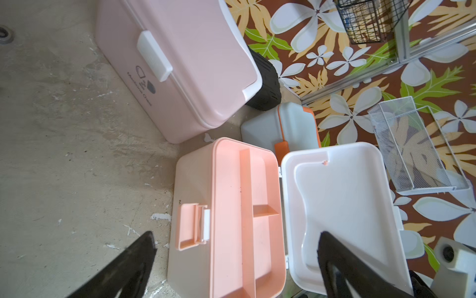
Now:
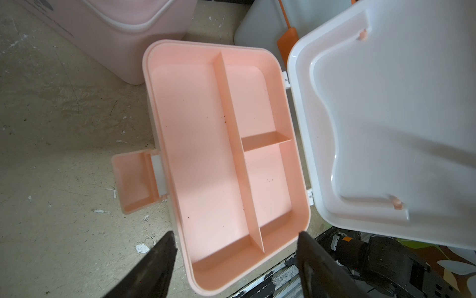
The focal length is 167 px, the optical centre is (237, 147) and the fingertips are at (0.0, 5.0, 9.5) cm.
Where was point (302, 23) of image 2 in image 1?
[292, 141]
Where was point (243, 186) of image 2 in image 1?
[246, 243]
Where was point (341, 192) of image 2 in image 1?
[306, 261]
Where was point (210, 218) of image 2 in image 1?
[220, 267]
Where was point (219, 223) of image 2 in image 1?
[225, 272]
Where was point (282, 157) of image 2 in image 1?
[269, 227]
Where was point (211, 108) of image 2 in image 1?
[234, 180]
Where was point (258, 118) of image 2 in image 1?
[259, 193]
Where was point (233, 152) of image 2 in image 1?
[243, 215]
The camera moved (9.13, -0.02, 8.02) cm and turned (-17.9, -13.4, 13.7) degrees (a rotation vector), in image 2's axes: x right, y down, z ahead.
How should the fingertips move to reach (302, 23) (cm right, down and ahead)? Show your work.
In image 1: (292, 141)
Lens distortion: small, but non-square pixels can throw off triangulation
Depth ≈ 22.1 cm
Right of the camera ≈ 8.7 cm
Down from the camera ≈ -15.3 cm
Offset = (right, down, depth) - fingertips = (8.7, -15.3, 22.1) - (0.0, 5.0, 9.5) = (8.7, -20.3, 12.6) cm
If I closed now, would that point be between the fingertips? no
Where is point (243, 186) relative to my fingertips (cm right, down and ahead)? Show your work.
In image 1: (246, 243)
Lens distortion: small
Without the rotation = (246, 243) rotated by (17.9, 13.4, -13.7) degrees = (298, 177)
Disparity in x = 298 - 243 = 55 px
Pixels from centre = 298 - 237 = 61 px
Depth = (focal length * move right - pixels from centre * move ahead) / disparity = (167 * 9.13 - 61 * 8.02) / 55 = (1524.71 - 489.22) / 55 = 1035.49 / 55 = 18.8 cm
Right of the camera ≈ 0.8 cm
Down from the camera ≈ 4.1 cm
Offset = (right, down, depth) - fingertips = (0.8, 4.1, 18.8) - (0.0, 5.0, 9.5) = (0.8, -0.9, 9.3) cm
If I closed now, would that point be between the fingertips? no
